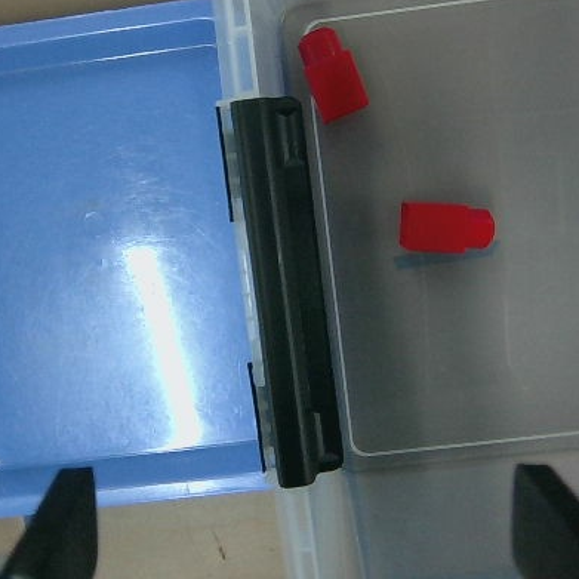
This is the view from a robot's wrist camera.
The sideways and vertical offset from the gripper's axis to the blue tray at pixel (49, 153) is 6 in to the left and 3 in up.
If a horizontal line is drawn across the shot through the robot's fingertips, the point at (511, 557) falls below it.
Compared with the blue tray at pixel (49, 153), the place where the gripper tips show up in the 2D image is lower.
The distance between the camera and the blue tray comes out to 19 in.
